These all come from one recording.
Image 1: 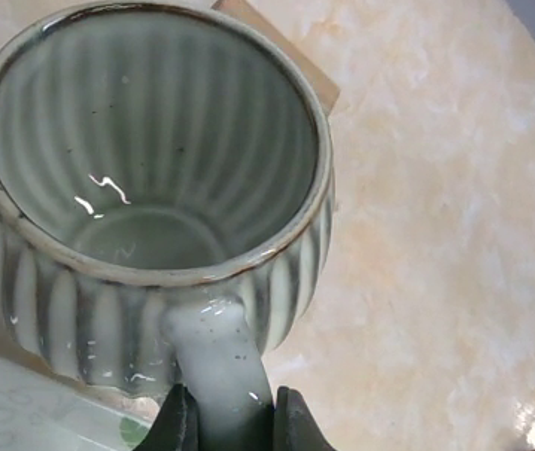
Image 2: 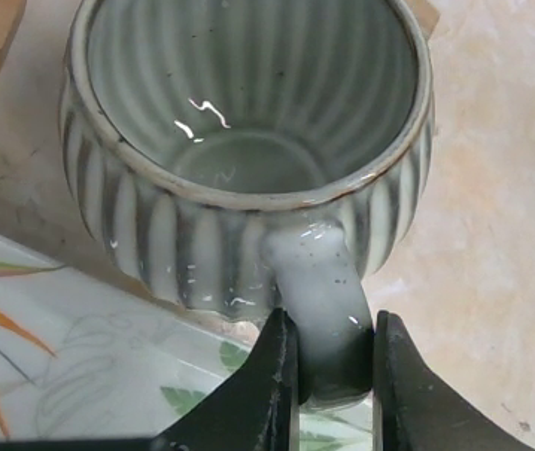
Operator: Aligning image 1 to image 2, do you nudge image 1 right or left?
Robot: right
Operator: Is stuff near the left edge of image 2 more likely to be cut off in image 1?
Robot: yes
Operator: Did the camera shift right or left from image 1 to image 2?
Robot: left
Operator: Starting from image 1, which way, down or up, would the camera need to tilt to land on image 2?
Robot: down
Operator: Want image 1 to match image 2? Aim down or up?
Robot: down
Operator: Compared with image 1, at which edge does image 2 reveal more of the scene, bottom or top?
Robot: bottom
